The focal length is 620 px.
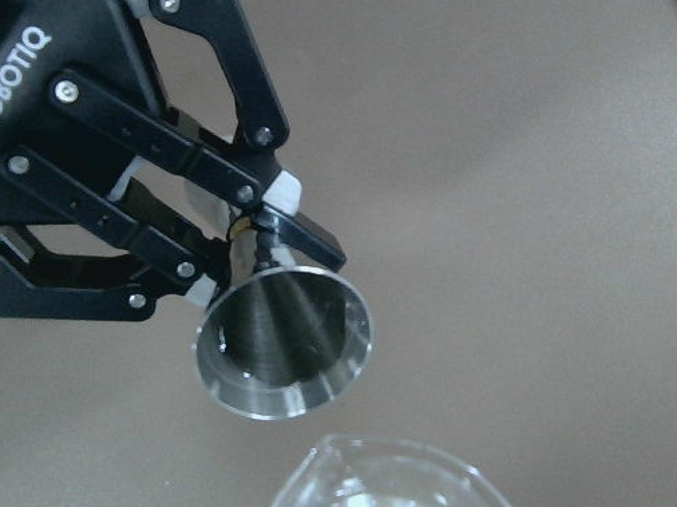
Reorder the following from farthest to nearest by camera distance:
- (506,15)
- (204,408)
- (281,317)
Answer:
(204,408), (506,15), (281,317)

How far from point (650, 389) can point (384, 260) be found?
0.170 meters

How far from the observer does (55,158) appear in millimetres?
145

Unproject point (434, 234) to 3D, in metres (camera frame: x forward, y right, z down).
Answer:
(0.346, 0.053, -0.010)

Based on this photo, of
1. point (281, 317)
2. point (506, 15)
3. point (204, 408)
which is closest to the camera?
point (281, 317)

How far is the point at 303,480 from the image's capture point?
0.360 meters

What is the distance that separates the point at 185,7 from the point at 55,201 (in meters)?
0.055

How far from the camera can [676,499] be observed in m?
0.367

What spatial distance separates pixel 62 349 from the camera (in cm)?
34.8

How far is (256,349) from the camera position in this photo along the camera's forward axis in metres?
0.144

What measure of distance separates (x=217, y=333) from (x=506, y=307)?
24.5 cm

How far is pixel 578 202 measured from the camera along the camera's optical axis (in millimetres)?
345

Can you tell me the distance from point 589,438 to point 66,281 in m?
0.311

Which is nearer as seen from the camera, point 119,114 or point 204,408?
point 119,114

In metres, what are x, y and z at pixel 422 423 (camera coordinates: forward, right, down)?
(0.358, 0.048, 0.097)

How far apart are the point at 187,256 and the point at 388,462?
9.57 inches

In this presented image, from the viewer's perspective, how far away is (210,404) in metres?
0.354

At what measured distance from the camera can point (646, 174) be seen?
1.129ft

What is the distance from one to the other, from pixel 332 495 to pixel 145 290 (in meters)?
0.242

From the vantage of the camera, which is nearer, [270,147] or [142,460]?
[270,147]

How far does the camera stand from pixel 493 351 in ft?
1.161

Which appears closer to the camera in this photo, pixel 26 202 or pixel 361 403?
pixel 26 202

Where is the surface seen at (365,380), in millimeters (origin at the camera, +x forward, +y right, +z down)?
(354, 16, 72)
